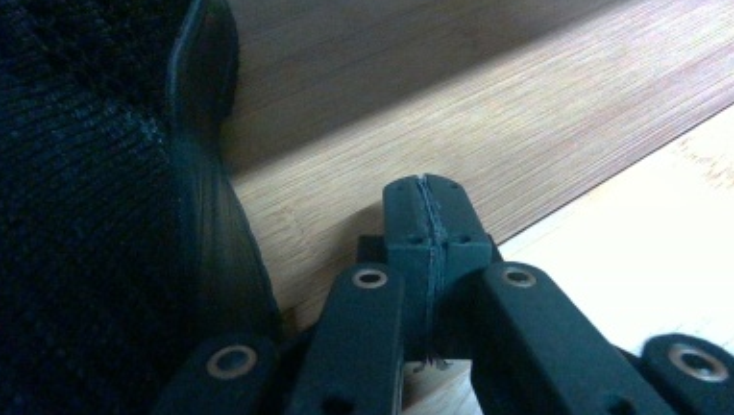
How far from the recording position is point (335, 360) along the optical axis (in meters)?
0.055

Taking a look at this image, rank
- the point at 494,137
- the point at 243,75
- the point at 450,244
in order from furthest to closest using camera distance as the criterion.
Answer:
1. the point at 243,75
2. the point at 494,137
3. the point at 450,244

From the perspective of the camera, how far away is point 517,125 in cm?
13.4

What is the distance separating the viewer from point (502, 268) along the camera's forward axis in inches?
2.90

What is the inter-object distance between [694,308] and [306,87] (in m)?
0.133

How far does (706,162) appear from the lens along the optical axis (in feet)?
0.393

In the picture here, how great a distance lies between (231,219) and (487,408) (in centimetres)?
6.5

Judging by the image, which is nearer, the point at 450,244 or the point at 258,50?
the point at 450,244

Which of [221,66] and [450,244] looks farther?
[221,66]

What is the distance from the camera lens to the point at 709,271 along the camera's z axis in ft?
0.354

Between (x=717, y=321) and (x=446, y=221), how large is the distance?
0.260ft

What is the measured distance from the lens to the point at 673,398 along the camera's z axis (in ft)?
0.166

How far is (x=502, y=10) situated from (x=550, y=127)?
0.207 feet

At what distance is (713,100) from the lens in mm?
134

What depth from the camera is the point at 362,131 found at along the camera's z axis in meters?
0.136

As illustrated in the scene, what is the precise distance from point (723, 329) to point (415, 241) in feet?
0.280

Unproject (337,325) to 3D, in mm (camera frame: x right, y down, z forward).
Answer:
(-4, 17, 61)

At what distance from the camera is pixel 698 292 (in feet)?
0.345

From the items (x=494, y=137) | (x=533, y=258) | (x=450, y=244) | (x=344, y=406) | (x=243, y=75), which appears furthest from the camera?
(x=243, y=75)

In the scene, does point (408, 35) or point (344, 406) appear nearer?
point (344, 406)

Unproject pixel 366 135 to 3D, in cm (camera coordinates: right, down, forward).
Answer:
(0.0, -2.3, 13.6)

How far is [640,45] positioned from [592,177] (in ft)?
0.226

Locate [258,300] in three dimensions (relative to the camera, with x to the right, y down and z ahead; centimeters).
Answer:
(-2.3, 2.0, 9.1)
